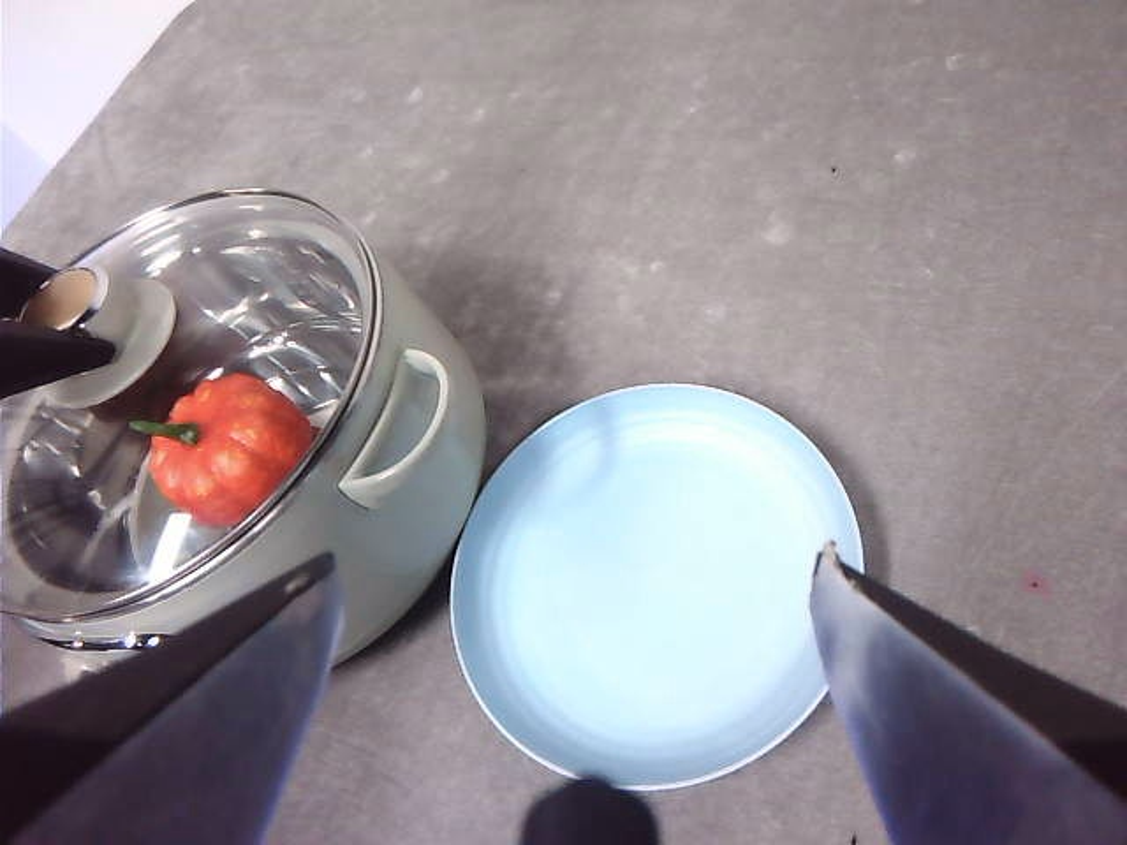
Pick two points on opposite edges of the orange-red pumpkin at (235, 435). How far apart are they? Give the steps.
Physical size ≈ 7.6 cm
Edge pixels: (173, 506), (276, 390)
Size in pixels = √((276 - 173)² + (506 - 390)²) = 155 px
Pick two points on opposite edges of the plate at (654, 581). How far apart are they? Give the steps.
Physical size ≈ 19.3 cm
Edge pixels: (598, 773), (707, 387)
Size in pixels = √((707 - 598)² + (773 - 387)²) = 401 px
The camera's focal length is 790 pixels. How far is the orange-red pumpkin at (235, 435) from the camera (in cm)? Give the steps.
Distance from the camera = focal length × physical size / size in pixels = 790 × 7.6 / 155 = 38.7 cm
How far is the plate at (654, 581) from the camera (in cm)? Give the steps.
Distance from the camera = focal length × physical size / size in pixels = 790 × 19.3 / 401 = 38.0 cm
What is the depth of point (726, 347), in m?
0.453
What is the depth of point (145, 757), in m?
0.079
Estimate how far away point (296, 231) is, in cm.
42.5
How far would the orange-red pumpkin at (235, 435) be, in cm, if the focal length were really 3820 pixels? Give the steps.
Distance from the camera = focal length × physical size / size in pixels = 3820 × 7.6 / 155 = 187.3 cm
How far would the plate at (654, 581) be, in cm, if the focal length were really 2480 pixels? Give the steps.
Distance from the camera = focal length × physical size / size in pixels = 2480 × 19.3 / 401 = 119.4 cm
